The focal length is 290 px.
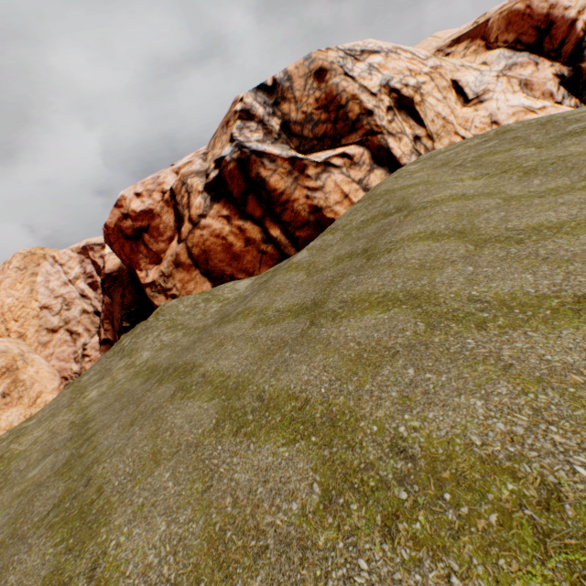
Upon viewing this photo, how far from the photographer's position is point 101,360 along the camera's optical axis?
23.3 meters

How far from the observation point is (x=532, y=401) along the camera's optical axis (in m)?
3.02

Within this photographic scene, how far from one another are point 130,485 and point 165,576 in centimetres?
245

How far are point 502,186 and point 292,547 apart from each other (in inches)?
463

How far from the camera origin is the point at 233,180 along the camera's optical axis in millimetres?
20891

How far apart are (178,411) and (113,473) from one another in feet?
5.21

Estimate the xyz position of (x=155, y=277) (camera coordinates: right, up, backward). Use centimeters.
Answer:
(-1164, 128, -2475)

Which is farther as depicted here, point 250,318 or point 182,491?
point 250,318

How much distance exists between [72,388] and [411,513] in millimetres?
22995

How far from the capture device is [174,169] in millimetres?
25219

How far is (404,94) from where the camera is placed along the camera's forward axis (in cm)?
2128

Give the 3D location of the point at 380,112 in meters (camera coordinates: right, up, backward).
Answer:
(6.01, 12.42, -20.12)

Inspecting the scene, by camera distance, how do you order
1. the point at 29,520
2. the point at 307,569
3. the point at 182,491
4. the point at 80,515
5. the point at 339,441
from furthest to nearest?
the point at 29,520 → the point at 80,515 → the point at 182,491 → the point at 339,441 → the point at 307,569

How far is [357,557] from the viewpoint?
2.50 m

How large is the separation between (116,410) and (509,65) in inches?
1642

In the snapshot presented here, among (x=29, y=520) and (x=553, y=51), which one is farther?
(x=553, y=51)

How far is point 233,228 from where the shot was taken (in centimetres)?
2153

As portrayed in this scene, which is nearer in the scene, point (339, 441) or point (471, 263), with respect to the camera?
point (339, 441)

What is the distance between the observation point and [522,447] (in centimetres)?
269

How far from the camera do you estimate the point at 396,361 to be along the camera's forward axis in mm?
4555

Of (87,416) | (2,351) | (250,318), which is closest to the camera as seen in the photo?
(250,318)

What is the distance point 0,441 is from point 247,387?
1902cm

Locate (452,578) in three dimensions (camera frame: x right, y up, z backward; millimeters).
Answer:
(1160, -2070, -2127)
